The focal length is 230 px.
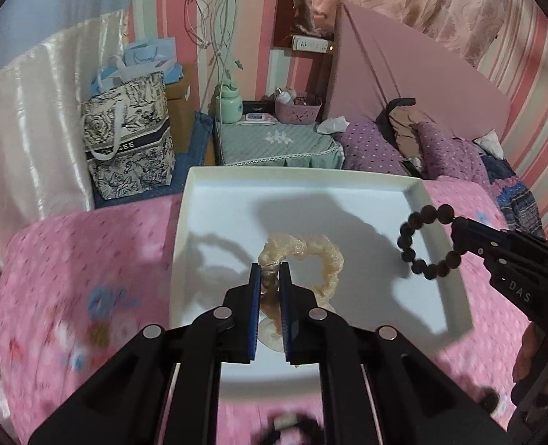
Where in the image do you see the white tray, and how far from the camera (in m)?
(203, 208), 0.250 m

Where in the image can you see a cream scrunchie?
[306,259]

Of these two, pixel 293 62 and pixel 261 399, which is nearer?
pixel 261 399

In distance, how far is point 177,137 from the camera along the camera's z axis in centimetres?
65.9

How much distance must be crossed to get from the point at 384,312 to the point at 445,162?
77.6 cm

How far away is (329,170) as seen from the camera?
0.264 m

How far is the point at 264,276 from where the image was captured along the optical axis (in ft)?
0.384

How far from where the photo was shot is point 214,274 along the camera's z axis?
214 millimetres

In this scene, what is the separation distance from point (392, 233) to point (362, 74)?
78.9cm

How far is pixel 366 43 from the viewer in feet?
2.055

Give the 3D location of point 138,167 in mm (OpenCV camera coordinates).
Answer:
(-371, -147, 528)

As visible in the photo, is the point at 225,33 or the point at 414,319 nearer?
the point at 414,319

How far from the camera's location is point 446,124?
99.5cm

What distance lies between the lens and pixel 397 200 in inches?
11.84

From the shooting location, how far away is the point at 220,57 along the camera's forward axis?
2.221 feet

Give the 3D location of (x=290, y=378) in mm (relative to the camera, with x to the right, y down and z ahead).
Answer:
(16, 142, 170)

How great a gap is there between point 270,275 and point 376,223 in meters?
0.208

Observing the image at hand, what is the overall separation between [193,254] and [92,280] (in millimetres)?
122

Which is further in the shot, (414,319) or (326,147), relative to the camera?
(326,147)
